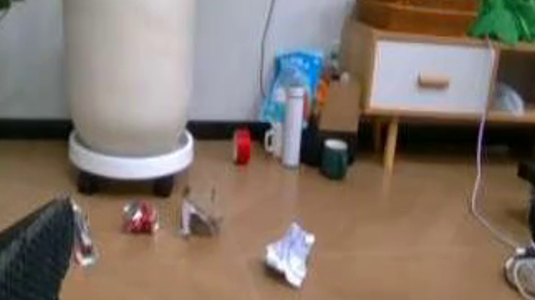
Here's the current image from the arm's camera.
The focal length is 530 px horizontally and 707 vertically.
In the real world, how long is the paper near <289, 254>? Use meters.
About 0.135 meters.
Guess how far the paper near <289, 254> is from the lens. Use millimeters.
1303 millimeters or so.
